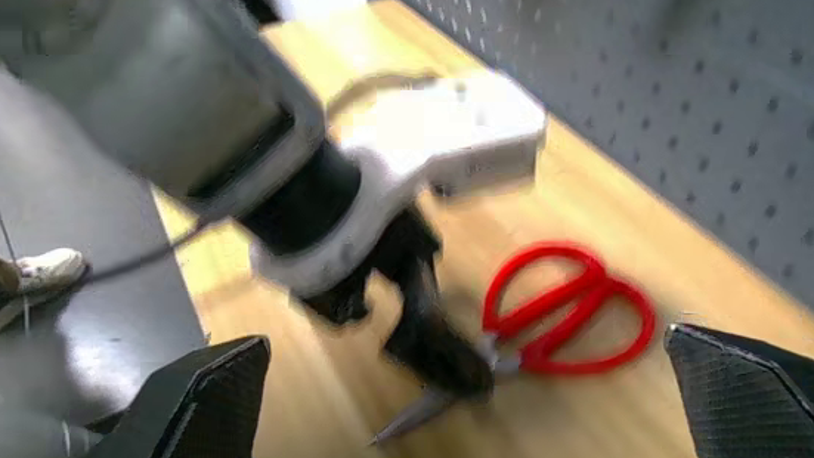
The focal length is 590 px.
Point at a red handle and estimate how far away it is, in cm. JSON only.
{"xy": [593, 288], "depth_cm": 32.7}
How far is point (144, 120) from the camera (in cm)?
16.2
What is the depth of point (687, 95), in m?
0.332
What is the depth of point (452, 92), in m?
0.228
